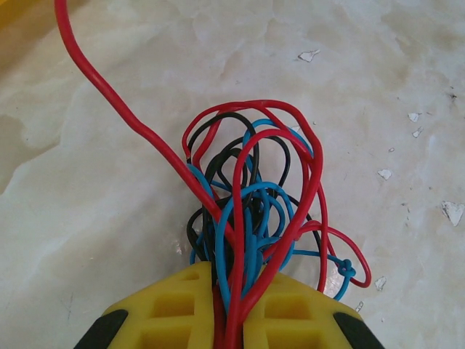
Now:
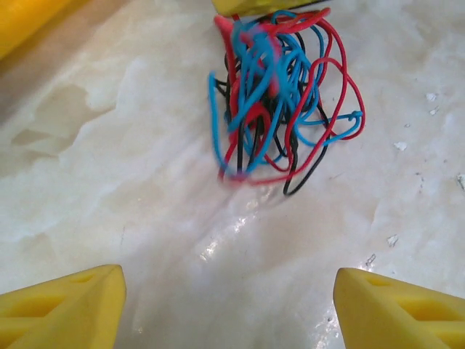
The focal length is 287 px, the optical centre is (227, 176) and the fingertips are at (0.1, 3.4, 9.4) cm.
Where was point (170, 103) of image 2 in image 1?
[126, 135]
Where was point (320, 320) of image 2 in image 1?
out of view
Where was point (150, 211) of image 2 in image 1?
[104, 273]
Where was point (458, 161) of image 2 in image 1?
[442, 186]
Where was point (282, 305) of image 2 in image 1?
out of view
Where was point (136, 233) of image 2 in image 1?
[86, 302]
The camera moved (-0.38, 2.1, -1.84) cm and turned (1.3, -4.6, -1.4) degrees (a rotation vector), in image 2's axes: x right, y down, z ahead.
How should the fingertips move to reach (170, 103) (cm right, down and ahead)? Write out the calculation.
In image 1: (126, 135)
Lens distortion: small
Without the rotation = (126, 135) rotated by (-1.3, 4.6, 1.4) degrees = (152, 140)
Disparity in y = 140 − 103 = 37 px
Pixels from centre = 140 − 176 = -36 px
Depth = (focal length × move down − pixels from centre × move ahead) / disparity = (287 × 2.1 − (-36) × (-1.84)) / 37 = (602.7 − 66.24) / 37 = 536.46 / 37 = 14.5 cm
Right of the camera = (x − centre x) × depth / focal length = (170 − 227) × 14.5 / 287 = -2.9 cm
Down from the camera = (y − centre y) × depth / focal length = (103 − 176) × 14.5 / 287 = -3.7 cm
From the fingertips = (right, down, depth) − fingertips = (-2.9, -3.7, 14.5) − (0.1, 3.4, 9.4) = (-3.0, -7.1, 5.1) cm
Between the fingers? no
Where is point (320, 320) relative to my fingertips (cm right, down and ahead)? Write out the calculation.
In image 1: out of view, so can't triangulate
Estimated depth ≈ 11.9 cm
Right of the camera = (x − centre x) × depth / focal length = (320 − 227) × 11.9 / 287 = 3.9 cm
Down from the camera = (y − centre y) × depth / focal length = (320 − 176) × 11.9 / 287 = 6.0 cm
From the fingertips = (right, down, depth) − fingertips = (3.9, 6.0, 11.9) − (0.1, 3.4, 9.4) = (3.8, 2.6, 2.5) cm
Between the fingers? no
